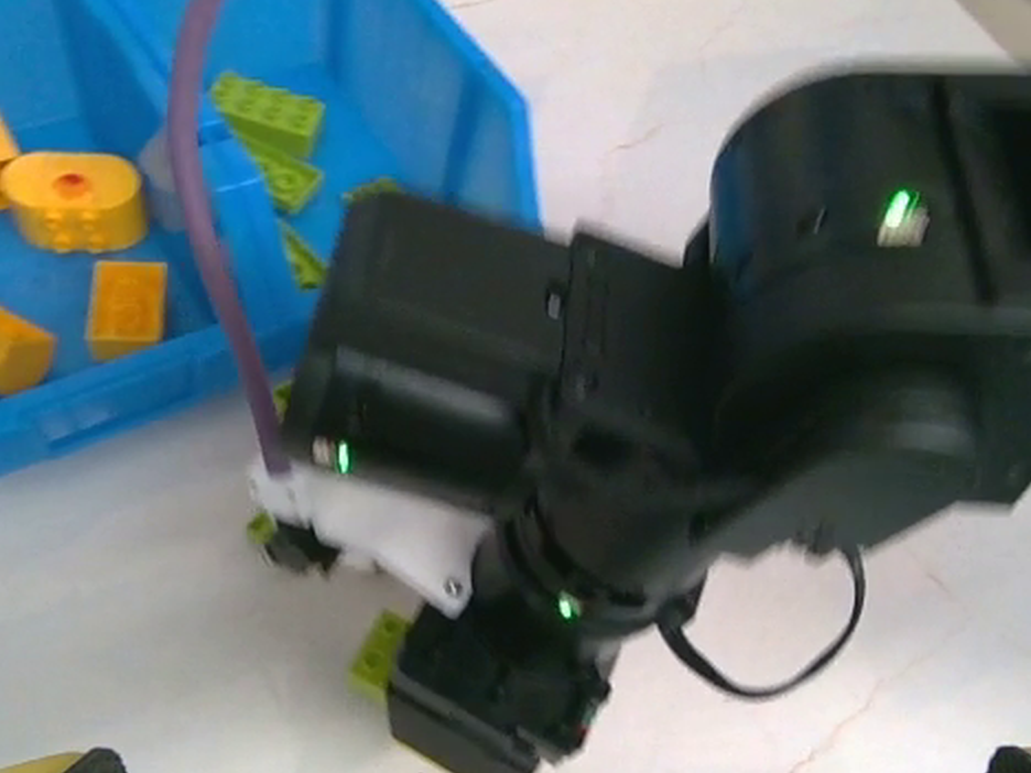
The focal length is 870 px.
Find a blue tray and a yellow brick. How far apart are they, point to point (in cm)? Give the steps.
Blue tray: at (49, 34), depth ≈ 45.2 cm
Yellow brick: at (128, 291), depth ≈ 42.7 cm
Gap in the image plane ≈ 15.2 cm
Depth gap = 45.2 - 42.7 = 2.5 cm
Straight-line distance = √(gap in the image plane² + depth gap²) = √(15.2² + 2.5²) = 15.4 cm
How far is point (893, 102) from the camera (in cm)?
15.6
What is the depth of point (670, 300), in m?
0.191
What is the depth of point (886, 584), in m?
0.472
